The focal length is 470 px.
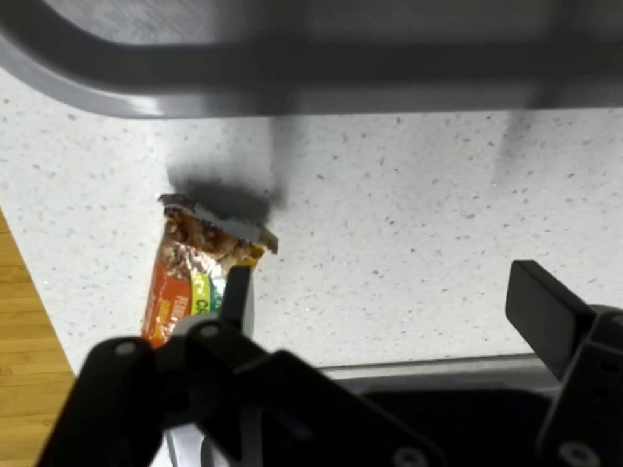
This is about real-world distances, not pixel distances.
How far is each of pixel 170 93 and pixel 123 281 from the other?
109 millimetres

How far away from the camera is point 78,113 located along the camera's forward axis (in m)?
0.174

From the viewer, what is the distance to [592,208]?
0.232 m

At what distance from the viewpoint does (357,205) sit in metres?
0.215

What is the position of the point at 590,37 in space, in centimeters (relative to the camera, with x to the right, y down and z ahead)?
(10.2, -7.2, 17.7)

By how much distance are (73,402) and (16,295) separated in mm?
1524

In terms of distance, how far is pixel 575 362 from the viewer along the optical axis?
0.094m

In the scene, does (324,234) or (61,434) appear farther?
(324,234)

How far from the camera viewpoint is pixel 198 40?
162 millimetres

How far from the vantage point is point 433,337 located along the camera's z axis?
280 mm

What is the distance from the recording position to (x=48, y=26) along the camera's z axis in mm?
149

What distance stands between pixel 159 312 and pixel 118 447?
0.447 feet

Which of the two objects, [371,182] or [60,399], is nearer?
[371,182]

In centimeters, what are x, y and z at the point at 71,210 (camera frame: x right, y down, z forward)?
(-10.3, -1.0, 20.0)

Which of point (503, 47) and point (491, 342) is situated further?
point (491, 342)

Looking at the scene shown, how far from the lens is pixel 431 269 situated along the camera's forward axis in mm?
245

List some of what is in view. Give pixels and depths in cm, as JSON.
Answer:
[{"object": "Nature Valley granola bar", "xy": [193, 279], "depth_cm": 19.8}]

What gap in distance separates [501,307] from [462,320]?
22 millimetres
